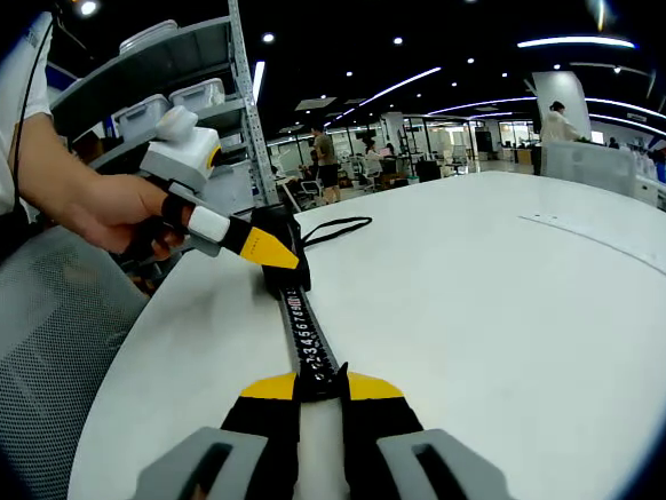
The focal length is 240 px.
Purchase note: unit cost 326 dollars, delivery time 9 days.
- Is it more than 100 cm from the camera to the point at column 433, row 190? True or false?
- False
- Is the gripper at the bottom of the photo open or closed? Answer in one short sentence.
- It is nearly closed, with only a narrow gap between its jaws.
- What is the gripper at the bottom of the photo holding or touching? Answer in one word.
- Tape
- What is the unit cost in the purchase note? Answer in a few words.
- 326 dollars
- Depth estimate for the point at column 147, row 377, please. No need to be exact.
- 14 cm
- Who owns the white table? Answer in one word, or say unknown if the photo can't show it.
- Unknown
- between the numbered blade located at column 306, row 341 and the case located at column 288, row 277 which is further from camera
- The case
